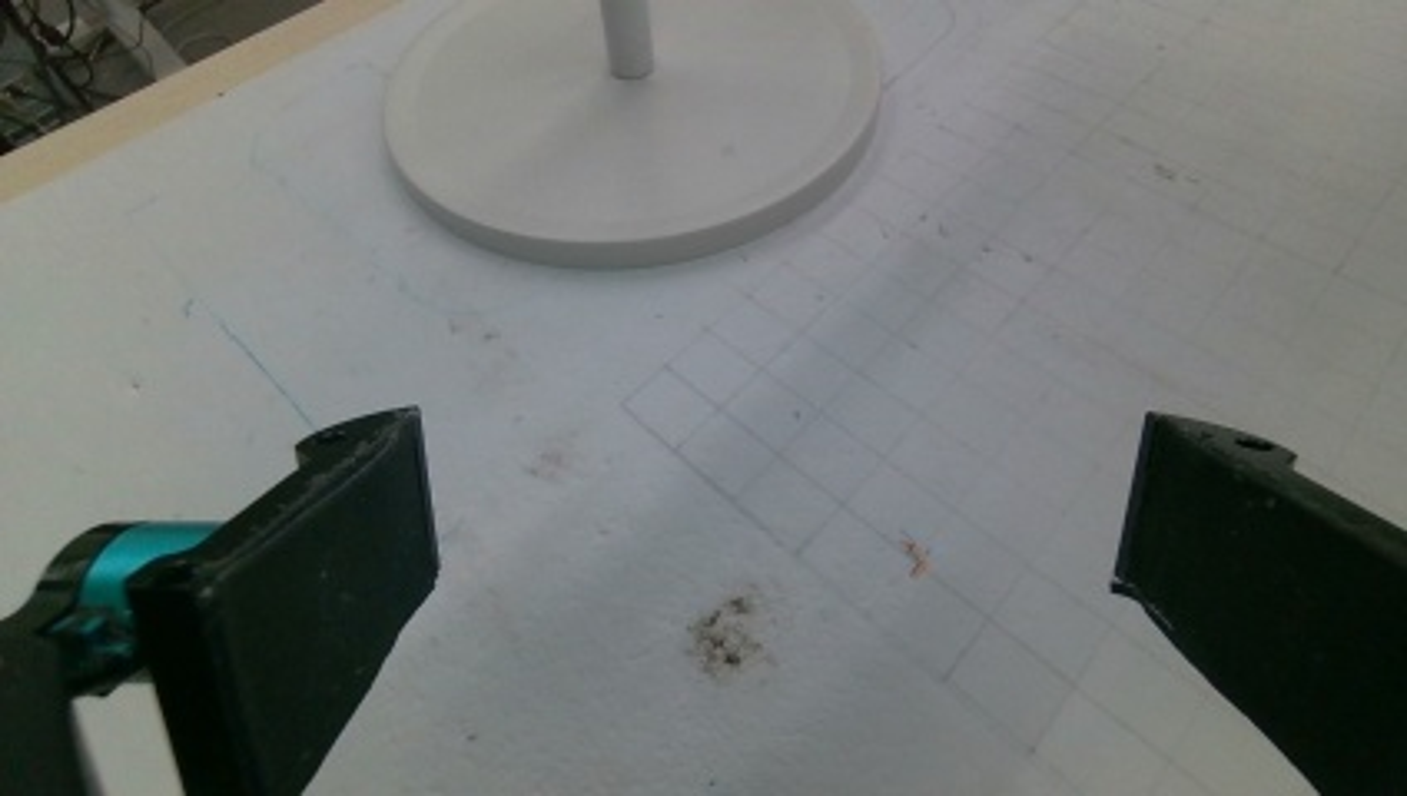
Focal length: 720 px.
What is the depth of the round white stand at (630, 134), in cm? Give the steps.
Physical size ≈ 19.7 cm
Edge pixels: (386, 134), (871, 134)
Size in pixels = 871 - 386 = 485 px
Depth = focal length · physical size / size in pixels = 720 · 19.7 / 485 = 29.2 cm
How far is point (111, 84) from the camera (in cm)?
143.1
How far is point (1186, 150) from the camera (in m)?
0.28
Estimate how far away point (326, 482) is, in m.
0.07
